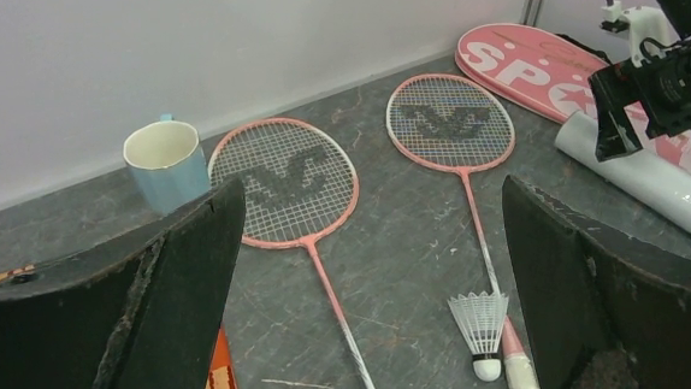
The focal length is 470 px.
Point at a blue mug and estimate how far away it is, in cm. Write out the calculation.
Location: (183, 174)
Edges: (135, 181), (200, 145)
Span in the image = √((200 − 135)² + (181 − 145)²) = 74 px
Actual span ≈ 8.0 cm
Distance = focal length × actual span / span in the image = 470 × 8.0 / 74 = 50.8 cm
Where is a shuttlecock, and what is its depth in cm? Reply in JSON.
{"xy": [480, 314], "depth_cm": 49.6}
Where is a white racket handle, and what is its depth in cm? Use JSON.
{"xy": [520, 375], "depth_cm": 44.4}
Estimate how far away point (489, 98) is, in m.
0.802
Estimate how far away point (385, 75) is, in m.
0.851
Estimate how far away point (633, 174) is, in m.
0.621
